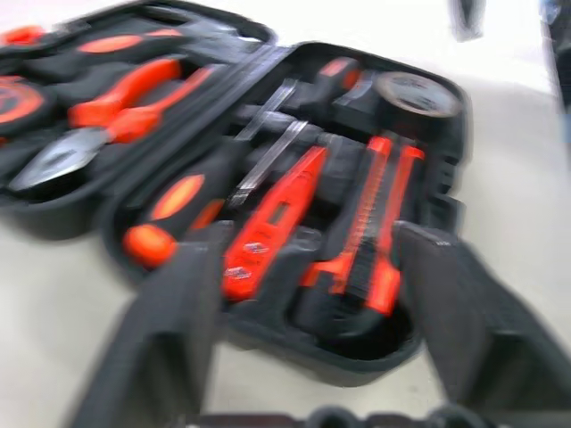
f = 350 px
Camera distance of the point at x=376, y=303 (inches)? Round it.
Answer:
About 5in.
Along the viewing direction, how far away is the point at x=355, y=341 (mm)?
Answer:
About 129mm.
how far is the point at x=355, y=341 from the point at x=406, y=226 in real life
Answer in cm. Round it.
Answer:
Roughly 5cm in a straight line.
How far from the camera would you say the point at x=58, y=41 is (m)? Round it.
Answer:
It's about 0.25m away.
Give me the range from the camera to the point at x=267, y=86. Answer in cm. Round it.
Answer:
Somewhere near 24cm.
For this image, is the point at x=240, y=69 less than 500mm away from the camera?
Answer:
yes
